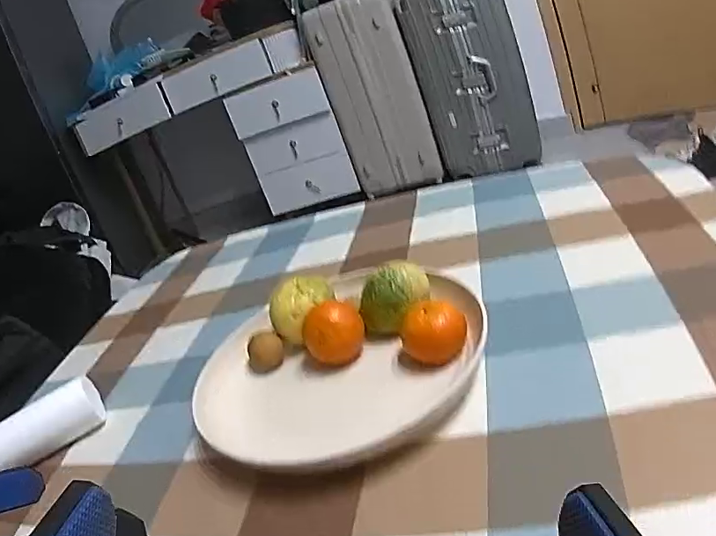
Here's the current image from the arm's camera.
**check: width of the tangerine located at <334, 330> < 6 cm?**
yes

**The green fruit located at <397, 282> — depth? Round it.**
35 cm

**Give the depth of the plate relative to the camera. Round it.**
33 cm

